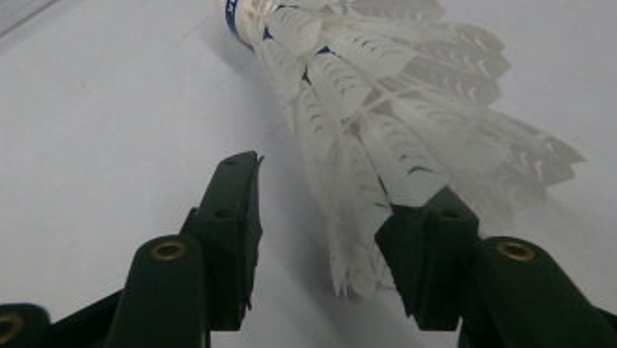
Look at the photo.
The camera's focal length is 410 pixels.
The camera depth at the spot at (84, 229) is one hundred thirty-one millimetres.
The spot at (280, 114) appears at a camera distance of one hundred forty-eight millimetres.
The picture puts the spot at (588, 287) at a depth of one hundred twenty millimetres.
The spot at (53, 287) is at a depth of one hundred twenty-three millimetres.
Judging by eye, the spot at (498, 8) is one hundred sixty-six millimetres from the camera.
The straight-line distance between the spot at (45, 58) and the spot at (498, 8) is one hundred eighty-six millimetres.
